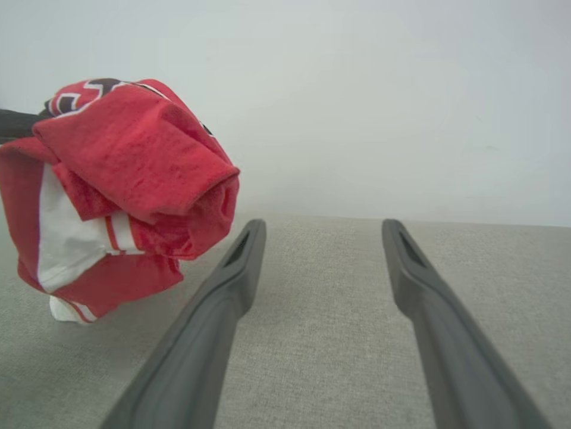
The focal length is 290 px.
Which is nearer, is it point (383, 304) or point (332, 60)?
point (383, 304)

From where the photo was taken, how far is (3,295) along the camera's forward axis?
349 millimetres

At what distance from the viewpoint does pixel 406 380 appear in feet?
0.647

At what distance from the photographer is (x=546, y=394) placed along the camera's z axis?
17.2 cm

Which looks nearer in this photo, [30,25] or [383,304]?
[383,304]

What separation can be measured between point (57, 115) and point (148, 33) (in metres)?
0.545

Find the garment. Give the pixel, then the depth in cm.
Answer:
(119, 190), 15.8 cm

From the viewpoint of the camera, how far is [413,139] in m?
0.525

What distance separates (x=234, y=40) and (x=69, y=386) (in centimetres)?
56.8

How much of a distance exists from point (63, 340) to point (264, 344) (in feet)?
0.609

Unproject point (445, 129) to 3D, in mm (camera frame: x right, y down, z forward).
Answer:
(294, -157, 501)

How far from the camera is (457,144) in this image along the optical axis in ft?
1.655

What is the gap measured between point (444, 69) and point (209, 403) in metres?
0.573

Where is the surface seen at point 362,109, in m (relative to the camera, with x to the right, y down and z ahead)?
(0.145, -0.199, 0.533)

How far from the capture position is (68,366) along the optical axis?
0.251 metres

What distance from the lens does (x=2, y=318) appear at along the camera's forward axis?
314mm

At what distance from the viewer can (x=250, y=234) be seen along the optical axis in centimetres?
10.1

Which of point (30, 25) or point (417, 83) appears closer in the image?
point (417, 83)
